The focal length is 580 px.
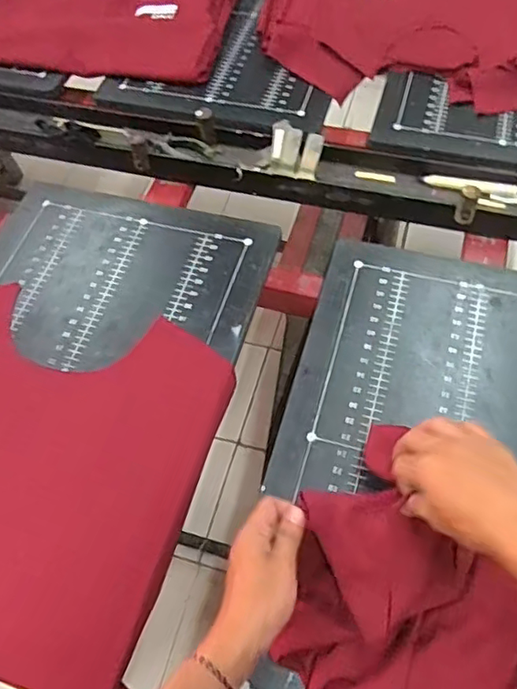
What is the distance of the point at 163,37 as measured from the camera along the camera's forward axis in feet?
3.446

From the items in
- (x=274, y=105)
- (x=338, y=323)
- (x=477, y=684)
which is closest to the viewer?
(x=477, y=684)

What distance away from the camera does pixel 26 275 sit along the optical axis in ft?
2.670

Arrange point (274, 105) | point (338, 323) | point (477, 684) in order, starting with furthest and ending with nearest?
point (274, 105) → point (338, 323) → point (477, 684)

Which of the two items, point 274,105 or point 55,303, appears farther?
point 274,105

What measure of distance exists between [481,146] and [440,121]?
8.0 cm

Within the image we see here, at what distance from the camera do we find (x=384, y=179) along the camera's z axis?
33.36 inches

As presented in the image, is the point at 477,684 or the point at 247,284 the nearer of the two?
the point at 477,684

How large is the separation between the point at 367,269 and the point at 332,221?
8.00 inches

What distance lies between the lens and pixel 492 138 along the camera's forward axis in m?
0.878

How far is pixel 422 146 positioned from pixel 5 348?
0.679 metres

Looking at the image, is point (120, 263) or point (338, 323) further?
point (120, 263)

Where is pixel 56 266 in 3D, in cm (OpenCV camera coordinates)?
(-28.5, -11.0, 82.1)

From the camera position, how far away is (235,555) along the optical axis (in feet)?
1.654

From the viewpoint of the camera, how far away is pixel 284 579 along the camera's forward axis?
0.478 m

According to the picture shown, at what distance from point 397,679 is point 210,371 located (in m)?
0.384

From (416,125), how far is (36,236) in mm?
611

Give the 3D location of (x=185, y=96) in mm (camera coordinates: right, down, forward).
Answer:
(-124, -424, 979)

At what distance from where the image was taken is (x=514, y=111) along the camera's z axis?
903 millimetres

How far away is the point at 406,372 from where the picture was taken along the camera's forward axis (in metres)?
0.696

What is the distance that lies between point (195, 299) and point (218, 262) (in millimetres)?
66

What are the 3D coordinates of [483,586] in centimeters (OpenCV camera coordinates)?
(20.7, 22.2, 53.7)

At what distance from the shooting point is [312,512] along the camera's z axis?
1.771 feet
